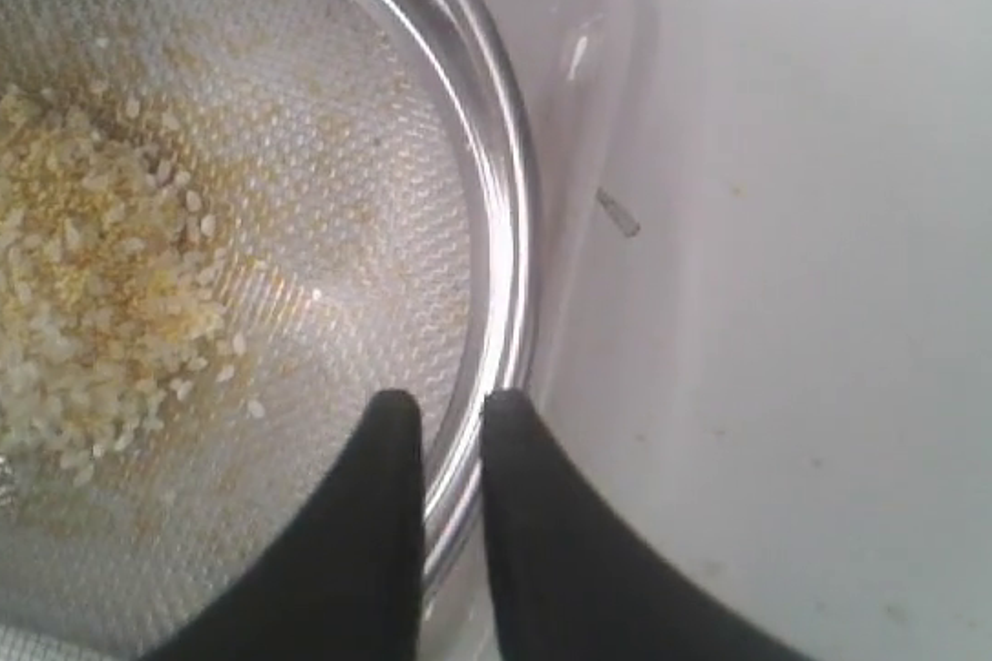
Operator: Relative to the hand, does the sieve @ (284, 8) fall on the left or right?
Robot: left
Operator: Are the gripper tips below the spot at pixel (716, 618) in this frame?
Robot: no
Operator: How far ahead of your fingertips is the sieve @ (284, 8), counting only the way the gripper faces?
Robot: 0.12 m
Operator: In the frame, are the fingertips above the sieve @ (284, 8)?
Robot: no
